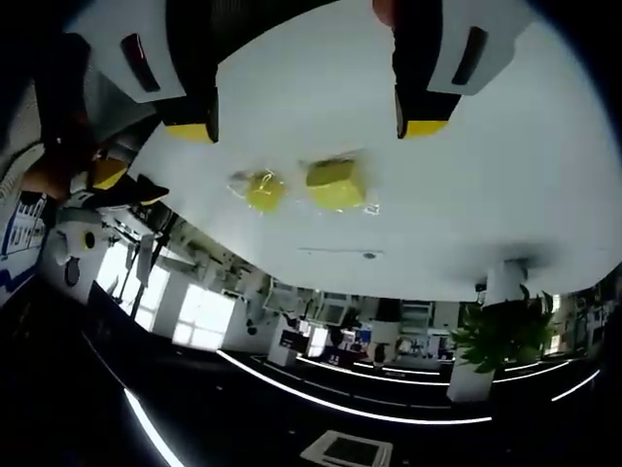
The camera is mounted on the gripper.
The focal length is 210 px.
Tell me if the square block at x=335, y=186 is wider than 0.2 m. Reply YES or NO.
NO
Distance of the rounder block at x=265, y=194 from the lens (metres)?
0.392 m
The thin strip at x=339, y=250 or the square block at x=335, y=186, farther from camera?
The thin strip
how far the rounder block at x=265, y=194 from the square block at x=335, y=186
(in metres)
0.149 m
